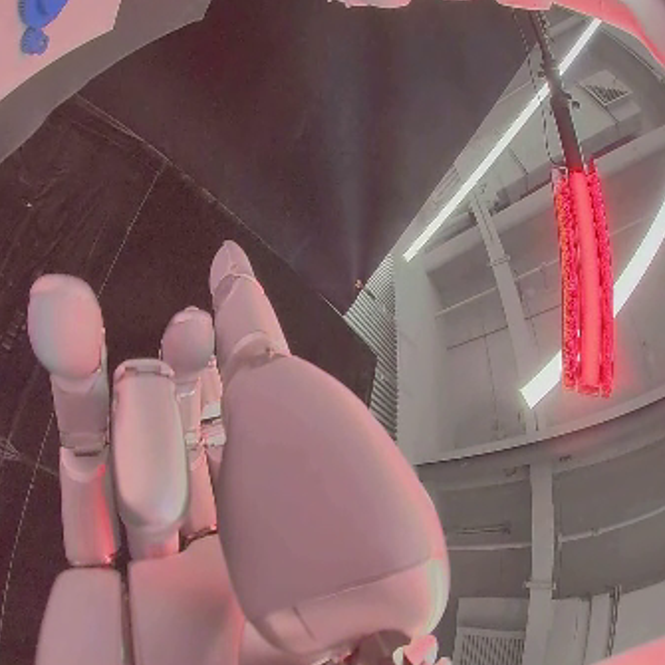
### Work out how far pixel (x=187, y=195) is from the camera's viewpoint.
0.79 m.

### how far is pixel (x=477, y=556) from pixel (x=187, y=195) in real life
I get 2.68 m.

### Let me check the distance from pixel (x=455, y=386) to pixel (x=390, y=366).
Close to 1.09 m.

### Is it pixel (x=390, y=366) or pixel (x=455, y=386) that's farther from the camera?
I think pixel (x=455, y=386).

